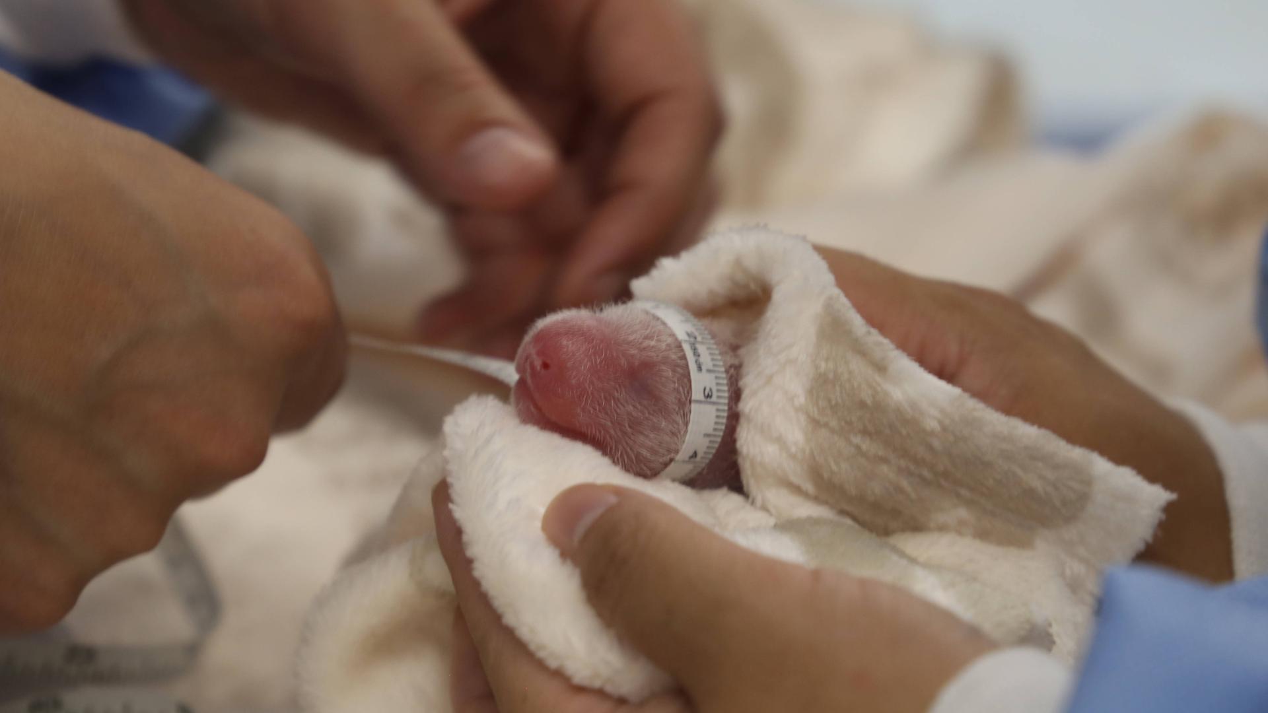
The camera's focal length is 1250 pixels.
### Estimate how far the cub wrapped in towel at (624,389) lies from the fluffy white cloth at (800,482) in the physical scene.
Measured point to point, the fluffy white cloth at (800,482) and the cub wrapped in towel at (624,389) are 37 millimetres apart.

